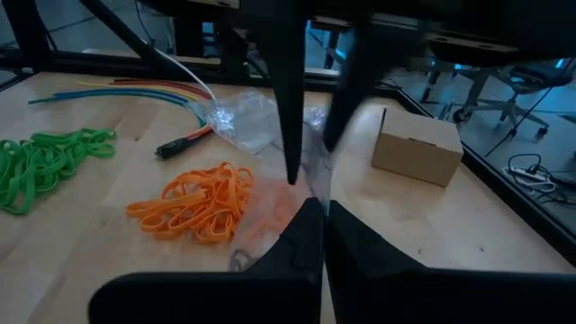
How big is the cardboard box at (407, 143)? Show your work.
Actual size: about 10.3 cm
Edges: (378, 136), (461, 158)
Size in the image = sqrt((461 - 378)^2 + (158 - 136)^2) = 86 px
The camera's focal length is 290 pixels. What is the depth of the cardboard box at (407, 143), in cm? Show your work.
Depth = focal length * actual size / size in the image = 290 * 10.3 / 86 = 34.7 cm
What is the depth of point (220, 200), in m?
0.288
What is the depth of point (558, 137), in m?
2.571
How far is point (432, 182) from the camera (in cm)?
38.6
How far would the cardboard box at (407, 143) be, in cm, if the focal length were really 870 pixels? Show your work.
Depth = focal length * actual size / size in the image = 870 * 10.3 / 86 = 104.2 cm
